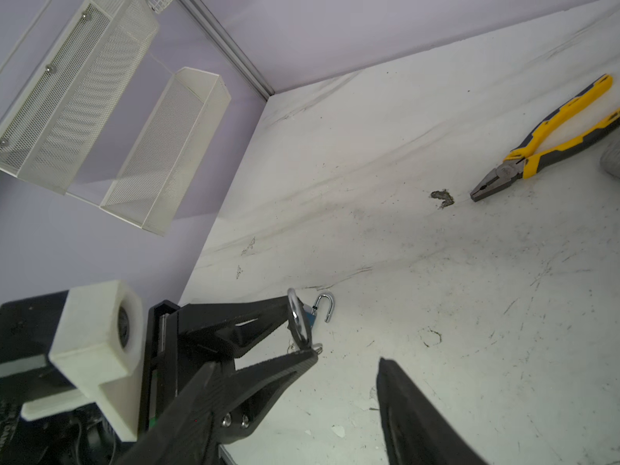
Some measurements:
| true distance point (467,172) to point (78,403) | 42 centimeters. |
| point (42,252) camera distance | 47 centimeters. |
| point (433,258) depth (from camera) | 34 centimeters. |
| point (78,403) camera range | 11 centimeters. |
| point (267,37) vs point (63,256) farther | Point (267,37). |
